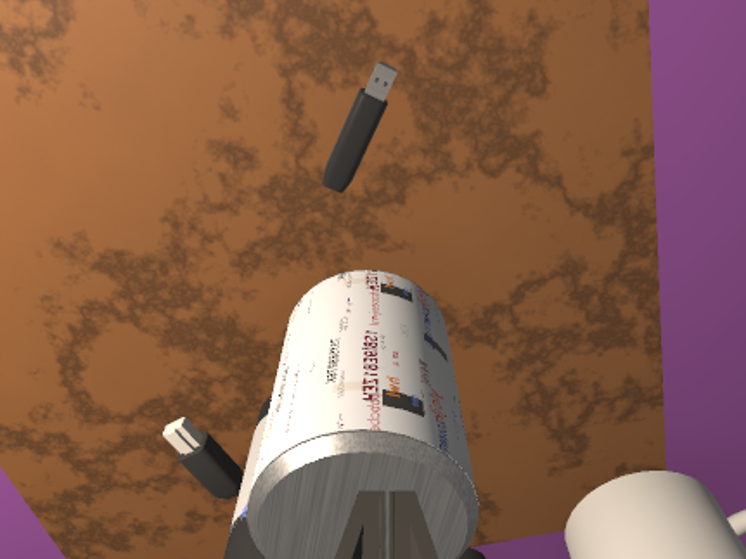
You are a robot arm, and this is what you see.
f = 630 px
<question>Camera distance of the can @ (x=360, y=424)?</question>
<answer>Roughly 18.6 centimetres</answer>
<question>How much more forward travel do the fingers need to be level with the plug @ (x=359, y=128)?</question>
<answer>Roughly 14.6 centimetres</answer>
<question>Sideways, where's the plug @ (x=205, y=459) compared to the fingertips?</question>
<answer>Left 9.1 centimetres</answer>
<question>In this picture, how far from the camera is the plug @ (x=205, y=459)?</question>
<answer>Roughly 30.9 centimetres</answer>
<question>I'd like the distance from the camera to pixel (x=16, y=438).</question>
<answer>Roughly 31.8 centimetres</answer>
